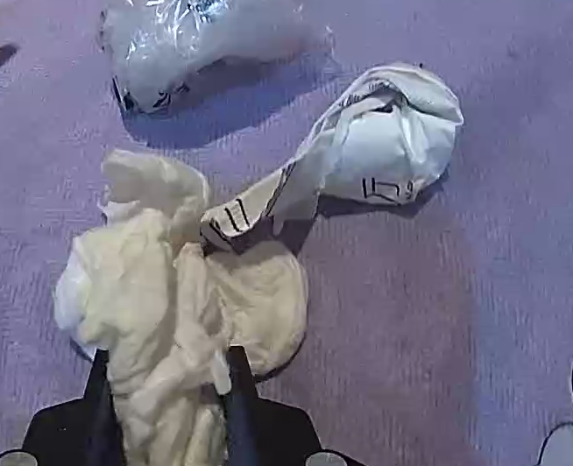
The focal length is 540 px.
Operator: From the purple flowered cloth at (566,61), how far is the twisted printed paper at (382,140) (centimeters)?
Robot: 9.0 cm
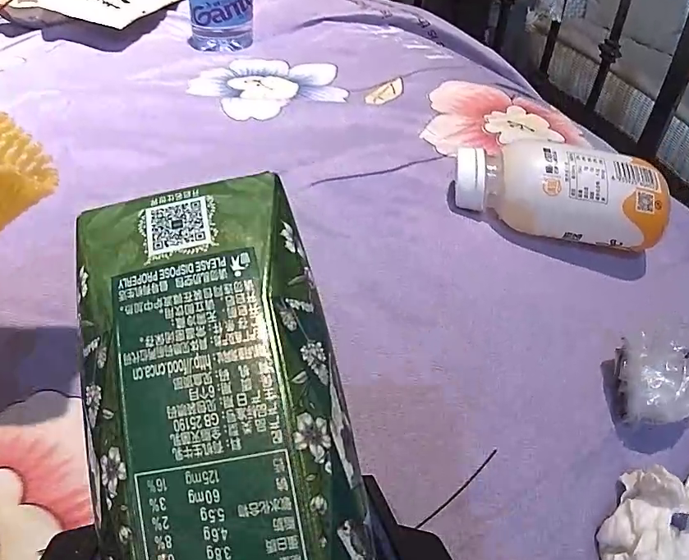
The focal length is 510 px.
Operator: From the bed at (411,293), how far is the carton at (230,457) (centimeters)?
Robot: 19.8 cm
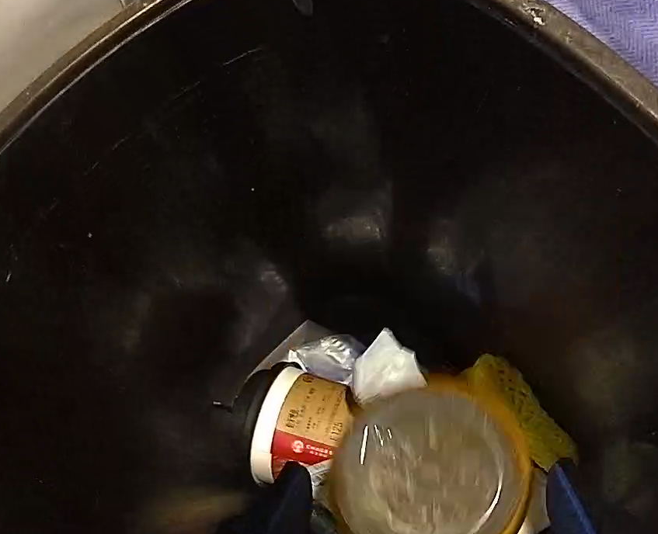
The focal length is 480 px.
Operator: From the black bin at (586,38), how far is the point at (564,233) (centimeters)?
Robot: 6.9 cm
